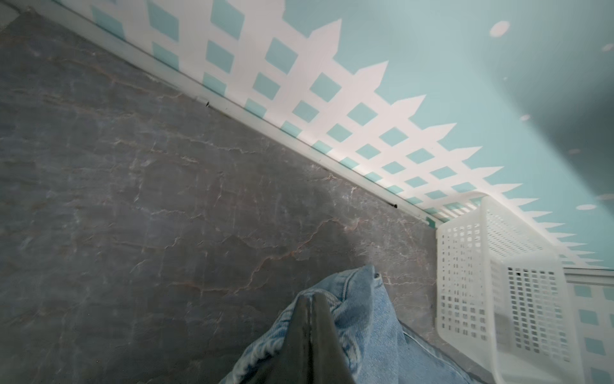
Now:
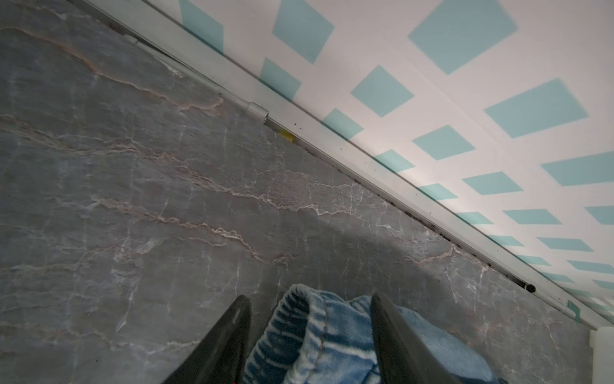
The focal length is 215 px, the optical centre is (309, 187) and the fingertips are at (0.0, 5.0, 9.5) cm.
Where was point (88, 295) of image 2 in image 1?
[118, 183]
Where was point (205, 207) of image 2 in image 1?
[176, 146]
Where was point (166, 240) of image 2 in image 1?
[156, 160]
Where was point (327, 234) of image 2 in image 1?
[248, 162]
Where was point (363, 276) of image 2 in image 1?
[272, 186]
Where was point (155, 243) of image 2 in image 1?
[150, 162]
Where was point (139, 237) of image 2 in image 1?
[141, 158]
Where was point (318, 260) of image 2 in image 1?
[244, 175]
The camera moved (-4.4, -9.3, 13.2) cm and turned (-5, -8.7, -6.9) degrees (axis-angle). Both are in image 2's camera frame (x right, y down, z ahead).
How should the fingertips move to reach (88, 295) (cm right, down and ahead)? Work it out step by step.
Same point in image 1: (118, 183)
Lens distortion: small
Corrected for the turn = (118, 183) rotated by (5, 8.7, 6.9) degrees = (171, 147)
Shift in y = 147 − 295 = -148 px
Pixels from centre = 147 − 187 = -40 px
Depth = (focal length × move down − pixels from centre × move ahead) / shift = (215 × (-9.3) − (-40) × 13.2) / (-148) = (-1999.5 − (-528)) / (-148) = -1471.5 / (-148) = 9.9 cm
Right of the camera ≈ -10.2 cm
Down from the camera ≈ 4.7 cm
Offset = (right, down, depth) − fingertips = (-10.2, 4.7, 9.9) − (0.0, 5.0, 9.5) = (-10.2, -0.3, 0.4) cm
Would the fingertips close on that exact spot? no
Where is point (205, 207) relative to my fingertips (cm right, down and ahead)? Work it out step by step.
Same point in image 1: (176, 146)
Lens distortion: small
Corrected for the turn = (176, 146) rotated by (5, 8.7, 6.9) degrees = (222, 117)
Shift in y = 117 − 207 = -90 px
Pixels from centre = 117 − 187 = -70 px
Depth = (focal length × move down − pixels from centre × move ahead) / shift = (215 × (-9.3) − (-70) × 13.2) / (-90) = (-1999.5 − (-924)) / (-90) = -1075.5 / (-90) = 11.9 cm
Right of the camera = (x − centre x) × depth / focal length = (205 − 309) × 11.9 / 215 = -5.8 cm
Down from the camera = (y − centre y) × depth / focal length = (207 − 187) × 11.9 / 215 = 1.1 cm
Offset = (right, down, depth) − fingertips = (-5.8, 1.1, 11.9) − (0.0, 5.0, 9.5) = (-5.8, -3.9, 2.4) cm
Would the fingertips close on that exact spot? no
